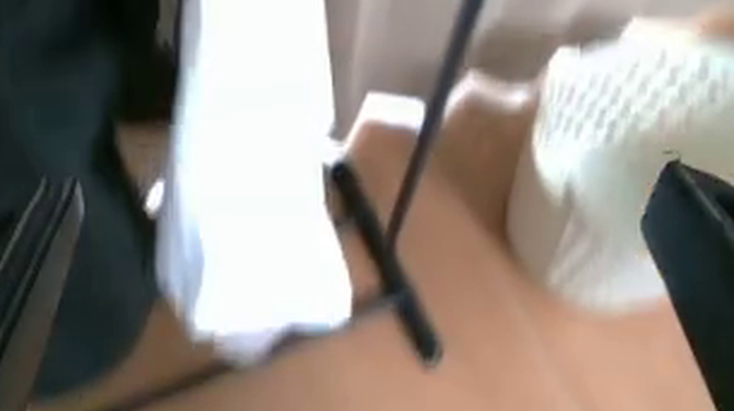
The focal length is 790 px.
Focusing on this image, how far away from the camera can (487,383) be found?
1328 mm

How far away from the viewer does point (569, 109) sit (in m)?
1.347

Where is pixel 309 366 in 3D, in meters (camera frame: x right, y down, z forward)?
(-0.100, 0.273, 1.301)

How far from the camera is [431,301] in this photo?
138.0cm

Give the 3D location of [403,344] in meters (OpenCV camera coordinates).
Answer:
(0.060, 0.241, 1.340)

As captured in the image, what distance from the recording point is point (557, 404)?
1327 mm

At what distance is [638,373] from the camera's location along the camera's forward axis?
137.1 cm

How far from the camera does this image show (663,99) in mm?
1317

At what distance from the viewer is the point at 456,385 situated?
1321mm

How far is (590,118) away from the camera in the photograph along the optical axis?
135.6cm

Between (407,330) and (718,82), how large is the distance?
634 millimetres

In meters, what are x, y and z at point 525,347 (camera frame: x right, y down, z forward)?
(0.274, 0.248, 1.365)

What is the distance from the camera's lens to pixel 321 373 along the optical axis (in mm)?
1298
